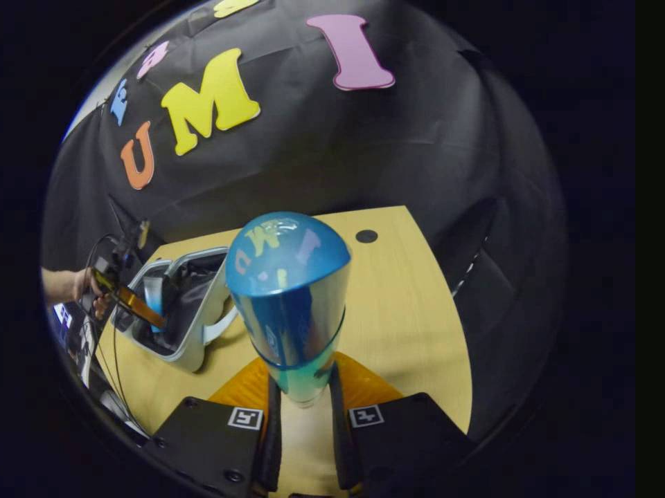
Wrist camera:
Between the suitcase at (184, 304) and the glossy blue bottle at (289, 297), the object deeper in the scene is the suitcase.
Between pixel (149, 380) and pixel (419, 158), the object deeper in the scene is pixel (419, 158).
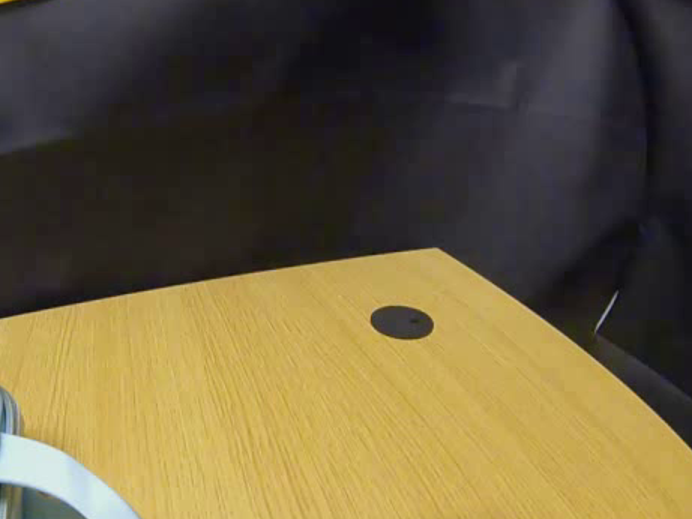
Between pixel (143, 146) and pixel (433, 206), the object deeper in the scene is pixel (433, 206).
Between pixel (302, 281) and pixel (203, 87), the object deeper in the scene is pixel (302, 281).
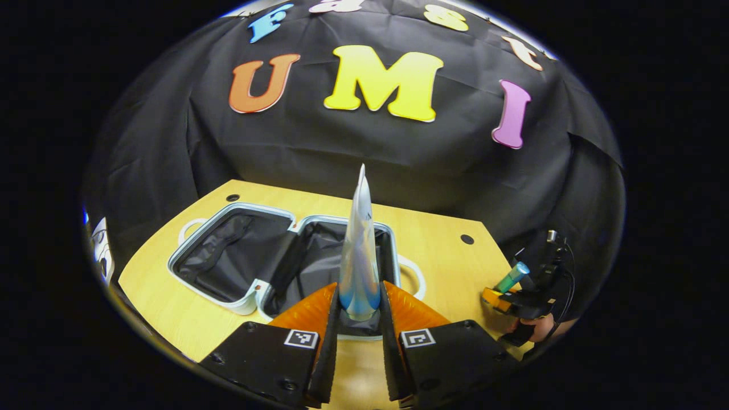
Between the open suitcase at (228, 216) and the flat tube at (359, 250), the object deeper in the scene is the open suitcase.
Between the wooden table at (444, 262) and pixel (400, 143), the object deeper in the scene is pixel (400, 143).
